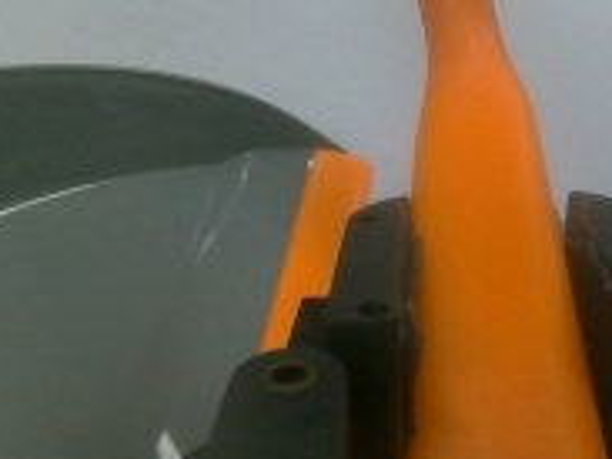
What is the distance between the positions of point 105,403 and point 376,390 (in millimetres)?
102

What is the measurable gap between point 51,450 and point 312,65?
5.91 inches

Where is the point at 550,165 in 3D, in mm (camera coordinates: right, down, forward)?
(71, -18, 202)

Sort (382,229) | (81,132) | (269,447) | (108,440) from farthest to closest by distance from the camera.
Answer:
1. (81,132)
2. (108,440)
3. (382,229)
4. (269,447)

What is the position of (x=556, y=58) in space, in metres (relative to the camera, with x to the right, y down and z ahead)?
(0.088, -0.060, 0.242)

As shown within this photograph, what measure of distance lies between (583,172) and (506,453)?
0.480ft

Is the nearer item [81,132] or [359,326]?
[359,326]

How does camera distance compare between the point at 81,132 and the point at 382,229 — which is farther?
the point at 81,132

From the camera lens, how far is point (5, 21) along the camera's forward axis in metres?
0.295

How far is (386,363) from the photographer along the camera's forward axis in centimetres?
7.5

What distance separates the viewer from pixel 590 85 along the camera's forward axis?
0.228 m

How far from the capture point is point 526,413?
0.073 metres

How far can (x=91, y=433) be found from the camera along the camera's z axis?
15.7 centimetres

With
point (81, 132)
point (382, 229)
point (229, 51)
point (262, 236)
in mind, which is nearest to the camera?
point (382, 229)

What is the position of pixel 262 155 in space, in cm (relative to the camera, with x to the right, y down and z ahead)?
(-1.2, -2.2, 21.8)

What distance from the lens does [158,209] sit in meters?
0.207

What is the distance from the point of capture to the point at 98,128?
8.58 inches

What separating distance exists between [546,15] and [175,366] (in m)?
0.190

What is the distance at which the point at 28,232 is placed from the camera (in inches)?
8.09

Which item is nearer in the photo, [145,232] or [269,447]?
[269,447]

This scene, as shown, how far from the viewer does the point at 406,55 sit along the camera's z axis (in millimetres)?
253

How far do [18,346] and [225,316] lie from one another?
46mm

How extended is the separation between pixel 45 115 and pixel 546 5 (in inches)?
7.19
